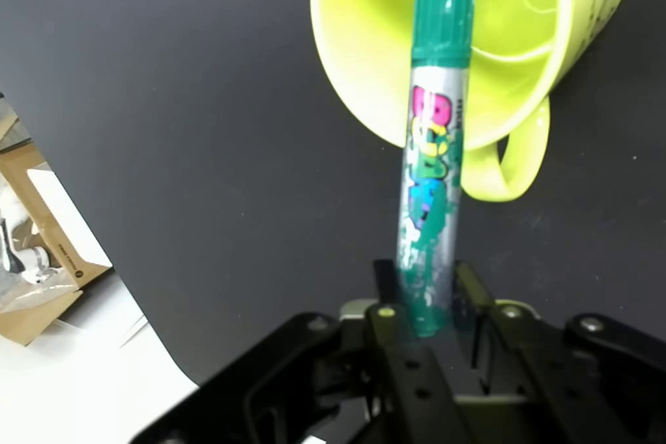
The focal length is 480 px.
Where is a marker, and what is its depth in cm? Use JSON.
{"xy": [430, 170], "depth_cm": 15.1}
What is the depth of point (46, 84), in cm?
53.7
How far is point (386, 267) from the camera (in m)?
0.160
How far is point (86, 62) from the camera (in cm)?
46.2
